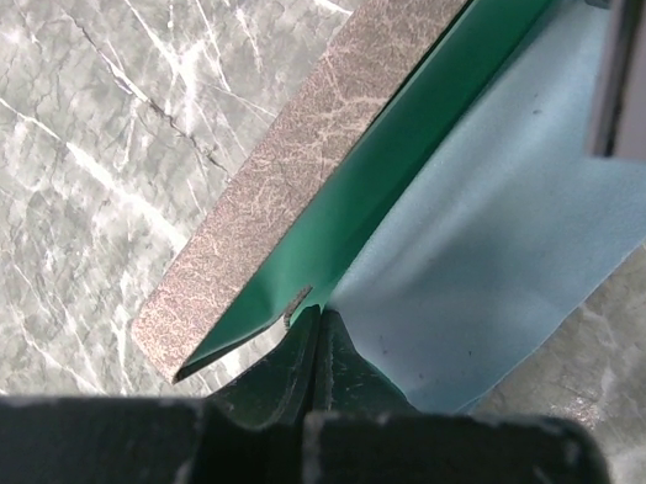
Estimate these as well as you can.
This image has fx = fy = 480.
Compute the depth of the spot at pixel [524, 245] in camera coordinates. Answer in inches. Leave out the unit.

5.8

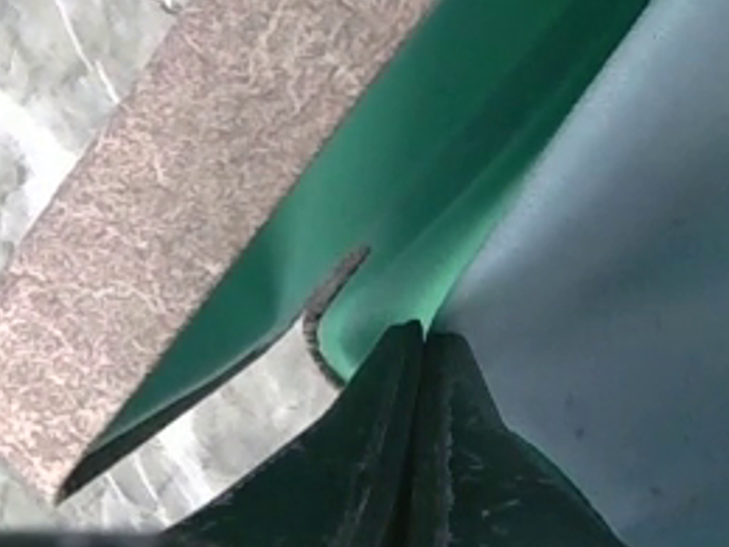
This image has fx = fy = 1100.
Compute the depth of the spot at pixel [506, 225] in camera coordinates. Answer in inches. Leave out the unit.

5.9

